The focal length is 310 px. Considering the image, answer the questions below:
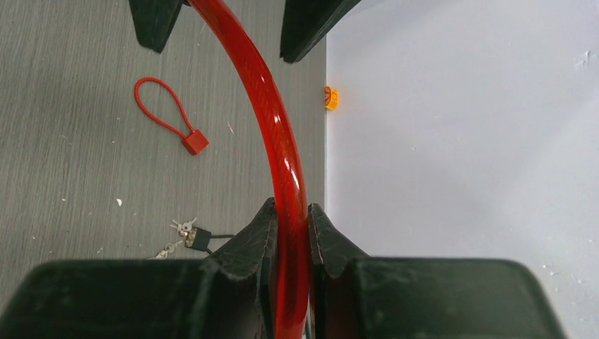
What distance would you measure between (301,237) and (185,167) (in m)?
0.437

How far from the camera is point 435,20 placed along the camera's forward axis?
75.5cm

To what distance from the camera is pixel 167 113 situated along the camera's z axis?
0.487 meters

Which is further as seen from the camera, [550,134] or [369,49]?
[369,49]

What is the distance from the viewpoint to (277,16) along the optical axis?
747 millimetres

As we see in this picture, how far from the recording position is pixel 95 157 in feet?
1.310

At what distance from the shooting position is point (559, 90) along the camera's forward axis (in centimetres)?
58.3

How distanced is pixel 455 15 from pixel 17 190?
2.890 ft

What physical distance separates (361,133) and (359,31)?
311 millimetres

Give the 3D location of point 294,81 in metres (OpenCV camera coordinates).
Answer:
(-0.018, -0.225, 0.773)

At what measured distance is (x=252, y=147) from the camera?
632mm

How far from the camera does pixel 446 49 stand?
2.381 ft

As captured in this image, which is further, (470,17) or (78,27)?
(470,17)

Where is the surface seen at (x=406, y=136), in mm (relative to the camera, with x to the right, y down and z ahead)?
(259, -83, 751)

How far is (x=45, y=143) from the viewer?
35.9 cm

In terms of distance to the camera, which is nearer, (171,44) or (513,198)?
(171,44)

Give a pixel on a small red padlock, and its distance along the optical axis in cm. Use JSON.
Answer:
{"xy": [194, 143], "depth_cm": 50.1}

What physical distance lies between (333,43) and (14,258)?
0.881 meters
